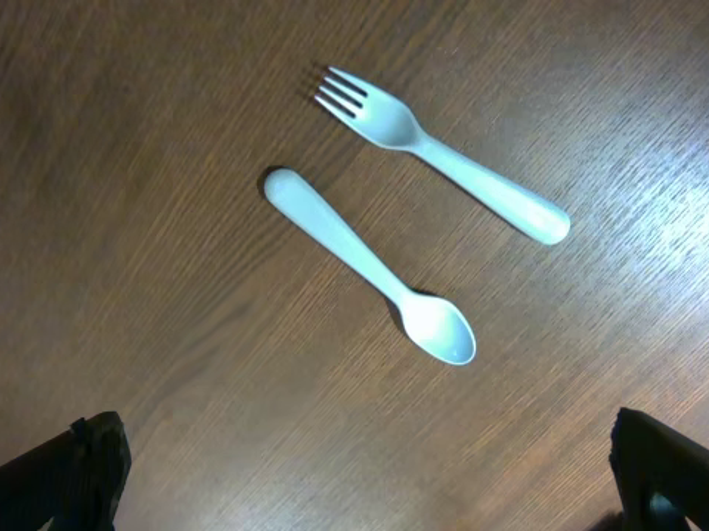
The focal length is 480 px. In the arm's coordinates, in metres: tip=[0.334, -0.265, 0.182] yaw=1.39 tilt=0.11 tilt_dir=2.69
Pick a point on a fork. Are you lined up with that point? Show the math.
Fork: pixel (377, 115)
Where the gripper would land: (350, 218)
Gap right in the image ≈ 0.014 m
Gap up in the image ≈ 0.057 m
Image right, in the arm's axes = (cos(yaw), sin(yaw)) = (cos(1.39), sin(1.39)) = (0.180, 0.984)
Image up, in the arm's axes = (-sin(yaw), cos(yaw)) = (-0.984, 0.180)
Move = gap right × image right + gap up × image up = 0.014 × (0.180, 0.984) + 0.057 × (-0.984, 0.180) = (-0.054, 0.024) m
Goal = tip + move = (0.334, -0.265) + (-0.054, 0.024) = (0.280, -0.241) m
Length of the move = √((-0.054)² + 0.024²) = 0.059 m
Lined up (within 0.02 m)? 0.059 ≥ 0.02, so no
